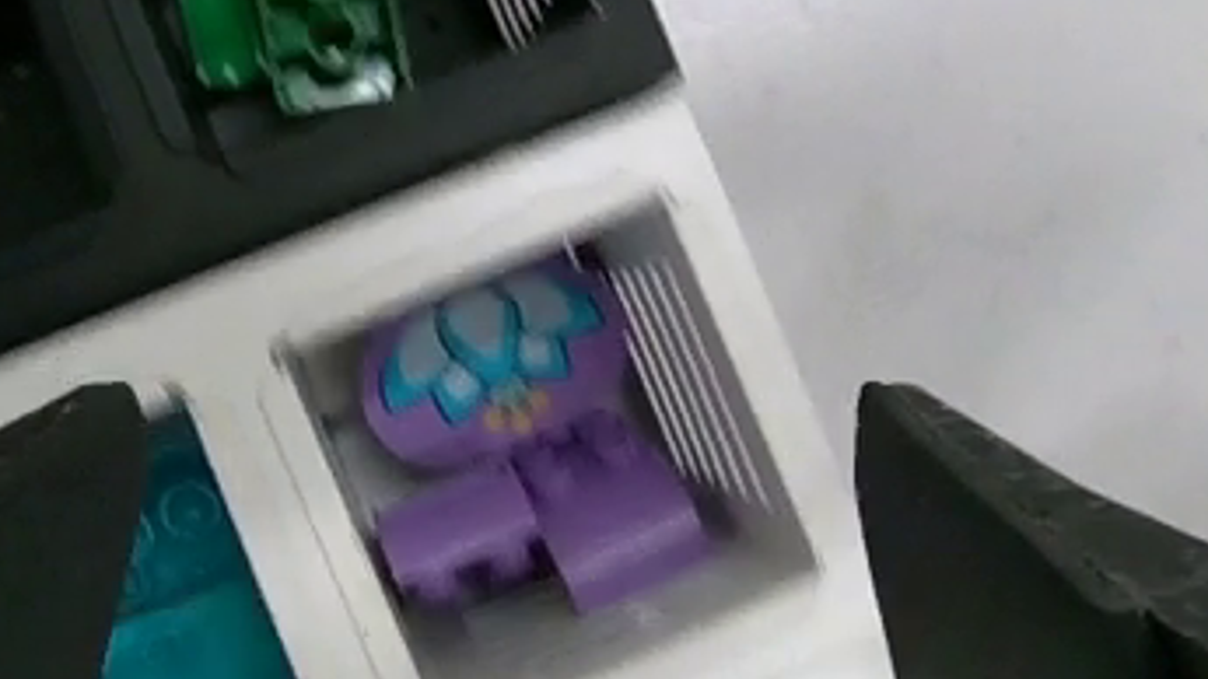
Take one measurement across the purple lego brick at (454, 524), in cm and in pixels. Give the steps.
True size ≈ 2.4 cm
Opposite edges: (437, 483), (481, 590)
Size in the image = √((481 - 437)² + (590 - 483)²) = 116 px
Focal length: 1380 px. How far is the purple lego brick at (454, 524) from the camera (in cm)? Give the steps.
Depth = focal length · true size / size in the image = 1380 · 2.4 / 116 = 28.6 cm
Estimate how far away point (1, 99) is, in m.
0.336
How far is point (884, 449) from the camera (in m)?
0.138
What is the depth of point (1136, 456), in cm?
39.6
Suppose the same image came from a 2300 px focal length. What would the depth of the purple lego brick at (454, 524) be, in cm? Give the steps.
Depth = focal length · true size / size in the image = 2300 · 2.4 / 116 = 47.6 cm
